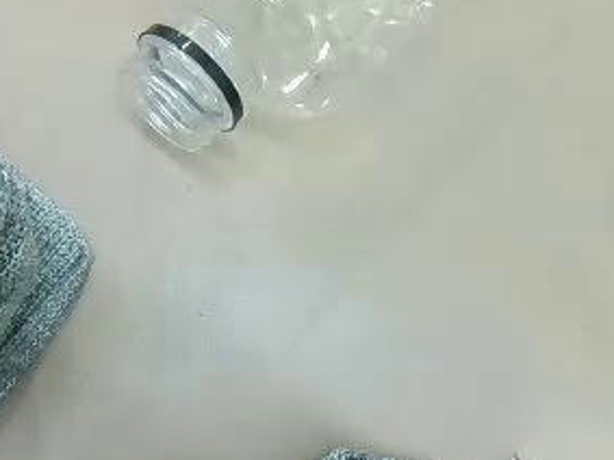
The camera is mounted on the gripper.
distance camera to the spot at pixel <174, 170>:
27 cm
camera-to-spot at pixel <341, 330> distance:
27 cm
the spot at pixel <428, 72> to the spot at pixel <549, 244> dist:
8 cm
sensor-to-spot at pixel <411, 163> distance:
29 cm
